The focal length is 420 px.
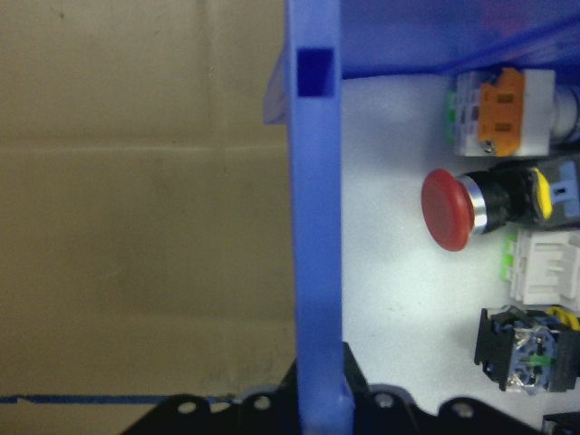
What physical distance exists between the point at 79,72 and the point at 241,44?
0.404ft

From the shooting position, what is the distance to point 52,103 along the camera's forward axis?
31.8 cm

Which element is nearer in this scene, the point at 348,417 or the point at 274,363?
the point at 348,417

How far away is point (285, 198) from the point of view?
1.102 ft

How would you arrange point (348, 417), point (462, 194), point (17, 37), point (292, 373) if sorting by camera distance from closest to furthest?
point (348, 417) < point (292, 373) < point (462, 194) < point (17, 37)

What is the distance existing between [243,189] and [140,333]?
15.8 centimetres

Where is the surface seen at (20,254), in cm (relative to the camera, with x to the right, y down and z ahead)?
(-22.8, 3.1, 34.8)

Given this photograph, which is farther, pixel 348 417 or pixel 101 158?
pixel 101 158

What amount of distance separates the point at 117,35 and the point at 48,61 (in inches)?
2.21

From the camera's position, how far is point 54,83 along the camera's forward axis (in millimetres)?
314

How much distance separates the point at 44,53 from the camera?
12.16 inches

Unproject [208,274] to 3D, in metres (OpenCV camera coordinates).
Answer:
(-0.071, 0.048, 0.352)

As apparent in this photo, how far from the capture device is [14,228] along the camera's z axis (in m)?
0.343

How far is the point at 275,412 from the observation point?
109mm

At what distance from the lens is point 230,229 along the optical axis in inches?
13.49

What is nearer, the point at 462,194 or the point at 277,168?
the point at 462,194

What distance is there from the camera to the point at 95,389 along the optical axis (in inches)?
15.01

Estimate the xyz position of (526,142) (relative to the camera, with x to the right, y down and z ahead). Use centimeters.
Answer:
(12.4, -4.0, 22.3)

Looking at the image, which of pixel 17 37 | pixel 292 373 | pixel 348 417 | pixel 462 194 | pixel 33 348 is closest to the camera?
pixel 348 417

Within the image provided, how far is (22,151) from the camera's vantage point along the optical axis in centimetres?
32.7

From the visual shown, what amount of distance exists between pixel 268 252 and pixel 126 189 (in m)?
0.124

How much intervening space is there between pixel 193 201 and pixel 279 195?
69mm

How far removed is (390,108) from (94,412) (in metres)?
0.372
